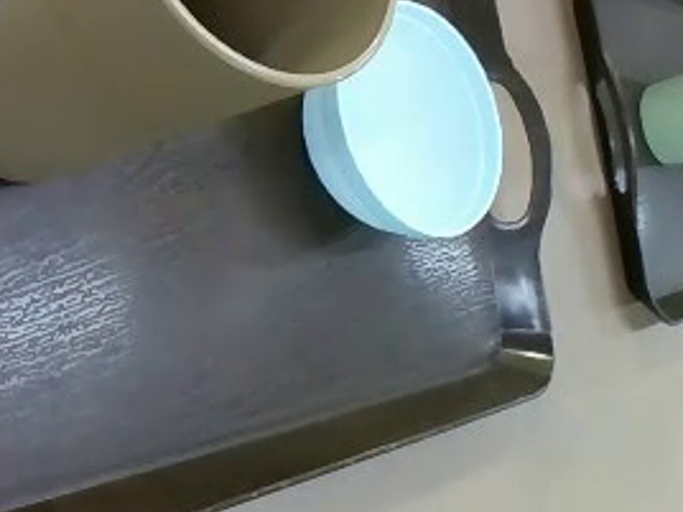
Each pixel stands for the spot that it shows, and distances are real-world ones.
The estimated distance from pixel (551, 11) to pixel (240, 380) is 14.7 in.
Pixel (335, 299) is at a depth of 17.5 in.
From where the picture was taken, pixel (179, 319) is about 15.0 in away.
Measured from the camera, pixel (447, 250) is 19.9 in away.
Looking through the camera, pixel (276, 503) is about 15.9 in away.
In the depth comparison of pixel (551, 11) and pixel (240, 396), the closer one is pixel (240, 396).
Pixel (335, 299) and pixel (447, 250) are 3.5 in apart.
